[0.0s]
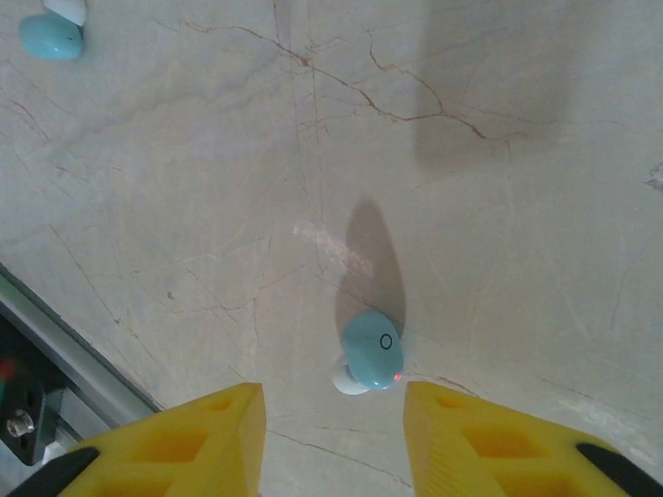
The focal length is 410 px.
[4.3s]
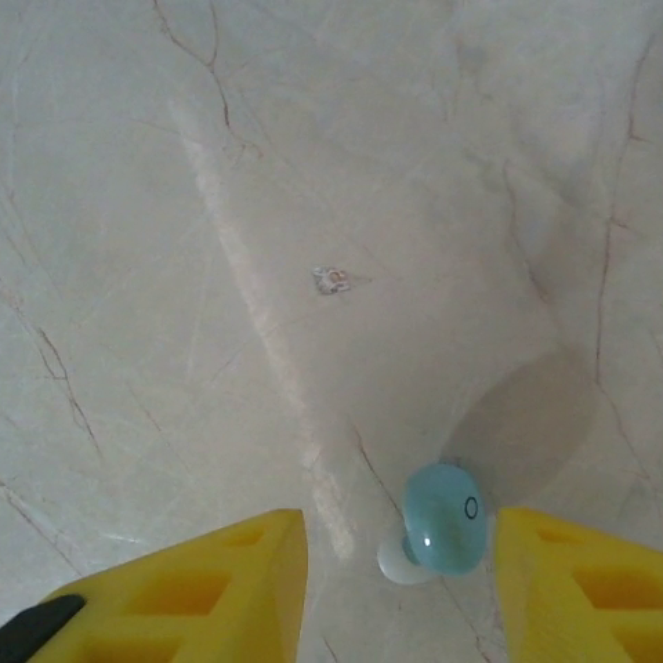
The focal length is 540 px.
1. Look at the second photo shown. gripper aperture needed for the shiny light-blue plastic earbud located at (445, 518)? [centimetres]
1.6 centimetres, roughly.
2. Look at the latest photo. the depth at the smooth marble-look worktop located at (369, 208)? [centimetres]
About 10.5 centimetres.
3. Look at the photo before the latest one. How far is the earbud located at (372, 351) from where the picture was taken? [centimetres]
Depth: 10.9 centimetres.
